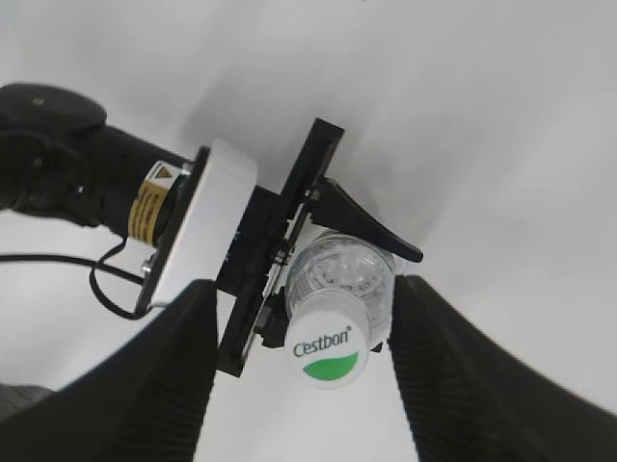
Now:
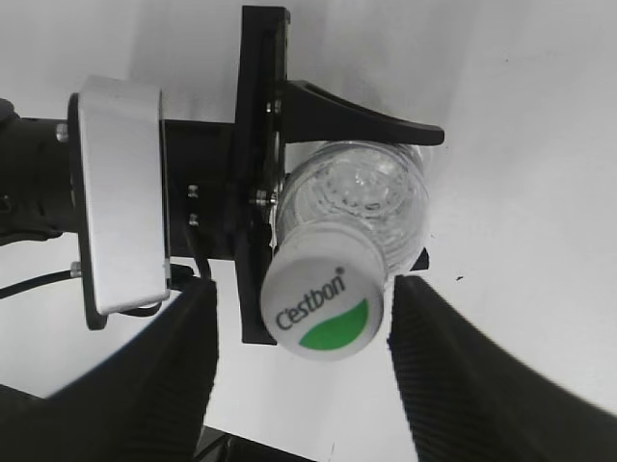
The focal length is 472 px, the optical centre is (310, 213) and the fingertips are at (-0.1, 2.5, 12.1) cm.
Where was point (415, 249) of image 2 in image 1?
[382, 334]
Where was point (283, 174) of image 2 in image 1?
[296, 245]
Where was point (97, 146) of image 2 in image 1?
[209, 188]
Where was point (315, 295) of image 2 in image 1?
[326, 339]
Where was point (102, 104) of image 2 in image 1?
[224, 163]
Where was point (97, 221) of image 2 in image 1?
[184, 238]
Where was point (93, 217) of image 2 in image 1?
[183, 234]
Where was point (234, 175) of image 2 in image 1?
[267, 233]
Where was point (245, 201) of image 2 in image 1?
[267, 255]
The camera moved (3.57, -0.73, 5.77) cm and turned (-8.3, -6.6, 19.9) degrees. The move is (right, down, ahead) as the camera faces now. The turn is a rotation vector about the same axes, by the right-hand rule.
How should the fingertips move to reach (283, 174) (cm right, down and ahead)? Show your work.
Match in image 1: (296, 245)
Lens distortion: small
Without the rotation = (296, 245) rotated by (8.3, 6.6, -19.9) degrees = (349, 171)
Shift in x = 349 − 283 = 66 px
Pixels from centre = 349 − 310 = 39 px
Depth = (focal length × move right − pixels from centre × move ahead) ÷ shift = (472 × 3.57 − 39 × 5.77) ÷ 66 = (1685.04 − 225.03) ÷ 66 = 1460.01 ÷ 66 = 22.1 cm
Right of the camera = (x − centre x) × depth ÷ focal length = (283 − 310) × 22.1 ÷ 472 = -1.3 cm
Down from the camera = (y − centre y) × depth ÷ focal length = (174 − 213) × 22.1 ÷ 472 = -1.8 cm
Offset = (right, down, depth) − fingertips = (-1.3, -1.8, 22.1) − (-0.1, 2.5, 12.1) = (-1.2, -4.3, 10.0) cm
Would closing now pinch that exact spot? no
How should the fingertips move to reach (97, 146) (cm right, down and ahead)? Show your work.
Match in image 1: (209, 188)
Lens distortion: small
Without the rotation = (209, 188) rotated by (8.3, 6.6, -19.9) degrees = (249, 148)
Shift in x = 249 − 97 = 152 px
Pixels from centre = 249 − 310 = -61 px
Depth = (focal length × move right − pixels from centre × move ahead) ÷ shift = (472 × 3.57 − (-61) × 5.77) ÷ 152 = (1685.04 − (-351.97)) ÷ 152 = 2037.01 ÷ 152 = 13.4 cm
Right of the camera = (x − centre x) × depth ÷ focal length = (97 − 310) × 13.4 ÷ 472 = -6.0 cm
Down from the camera = (y − centre y) × depth ÷ focal length = (146 − 213) × 13.4 ÷ 472 = -1.9 cm
Offset = (right, down, depth) − fingertips = (-6.0, -1.9, 13.4) − (-0.1, 2.5, 12.1) = (-5.9, -4.4, 1.3) cm
Would closing now pinch that exact spot? no
